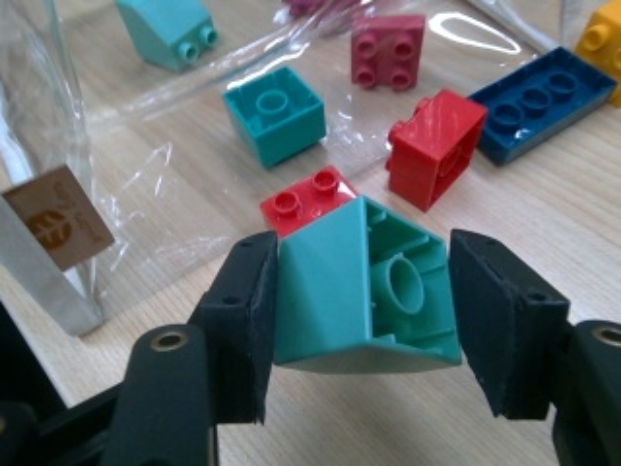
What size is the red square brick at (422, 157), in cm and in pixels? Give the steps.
Physical size: about 4.3 cm
Opposite edges: (397, 195), (462, 98)
Size in pixels = sqrt((462 - 397)^2 + (195 - 98)^2) = 117 px
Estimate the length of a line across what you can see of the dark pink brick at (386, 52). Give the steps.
Physical size: about 3.0 cm
Opposite edges: (350, 52), (420, 52)
Size in pixels = 420 - 350 = 70 px
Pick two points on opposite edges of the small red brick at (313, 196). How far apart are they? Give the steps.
Physical size: about 2.9 cm
Opposite edges: (269, 221), (342, 181)
Size in pixels = sqrt((342 - 269)^2 + (221 - 181)^2) = 83 px
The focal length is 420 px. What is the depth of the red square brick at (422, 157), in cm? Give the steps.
Distance = focal length * physical size / size in pixels = 420 * 4.3 / 117 = 15.4 cm
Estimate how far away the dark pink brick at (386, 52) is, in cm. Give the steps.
Distance = focal length * physical size / size in pixels = 420 * 3.0 / 70 = 18.0 cm
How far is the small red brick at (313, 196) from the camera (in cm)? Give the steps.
Distance = focal length * physical size / size in pixels = 420 * 2.9 / 83 = 14.7 cm
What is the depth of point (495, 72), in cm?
20.4
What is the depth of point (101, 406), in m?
0.061
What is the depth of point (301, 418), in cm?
13.1
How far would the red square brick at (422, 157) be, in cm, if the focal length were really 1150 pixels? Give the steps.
Distance = focal length * physical size / size in pixels = 1150 * 4.3 / 117 = 42.3 cm
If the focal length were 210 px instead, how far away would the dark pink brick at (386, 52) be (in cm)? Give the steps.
Distance = focal length * physical size / size in pixels = 210 * 3.0 / 70 = 9.0 cm
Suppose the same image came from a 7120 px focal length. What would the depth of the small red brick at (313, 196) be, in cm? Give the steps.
Distance = focal length * physical size / size in pixels = 7120 * 2.9 / 83 = 248.8 cm
